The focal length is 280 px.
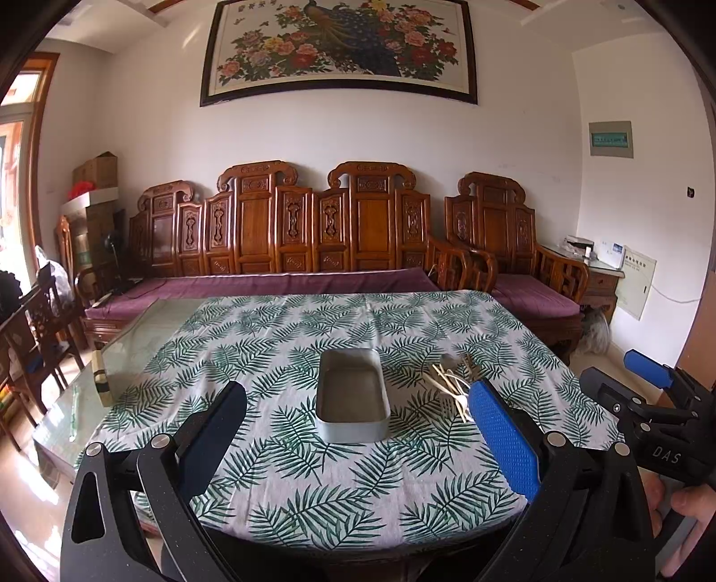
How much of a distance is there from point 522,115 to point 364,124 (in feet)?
3.853

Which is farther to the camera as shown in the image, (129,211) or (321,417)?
(129,211)

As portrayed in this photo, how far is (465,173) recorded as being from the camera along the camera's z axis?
153.5 centimetres

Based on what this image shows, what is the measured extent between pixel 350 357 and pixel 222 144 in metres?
1.619

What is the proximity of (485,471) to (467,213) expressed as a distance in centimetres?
157.0

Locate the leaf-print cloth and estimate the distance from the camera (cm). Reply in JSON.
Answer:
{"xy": [313, 488], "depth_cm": 33.4}

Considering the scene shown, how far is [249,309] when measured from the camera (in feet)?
2.839

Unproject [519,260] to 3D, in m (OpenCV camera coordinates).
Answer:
(1.100, -0.300, 1.629)

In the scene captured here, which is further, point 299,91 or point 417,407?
point 299,91

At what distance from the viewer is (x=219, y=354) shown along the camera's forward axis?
62.9 centimetres

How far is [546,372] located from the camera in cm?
56.1

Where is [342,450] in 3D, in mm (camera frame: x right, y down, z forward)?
(-25, 236, 404)

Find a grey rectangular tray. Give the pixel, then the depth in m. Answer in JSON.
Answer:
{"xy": [352, 394], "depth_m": 0.527}

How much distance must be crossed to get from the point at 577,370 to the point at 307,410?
1643mm

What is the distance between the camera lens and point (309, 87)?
4.174ft

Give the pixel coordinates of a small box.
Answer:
(101, 378)

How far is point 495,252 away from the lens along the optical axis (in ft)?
5.310

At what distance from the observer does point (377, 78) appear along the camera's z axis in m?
1.261

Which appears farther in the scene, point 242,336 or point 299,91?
point 299,91

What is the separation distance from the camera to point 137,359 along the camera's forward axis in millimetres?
569
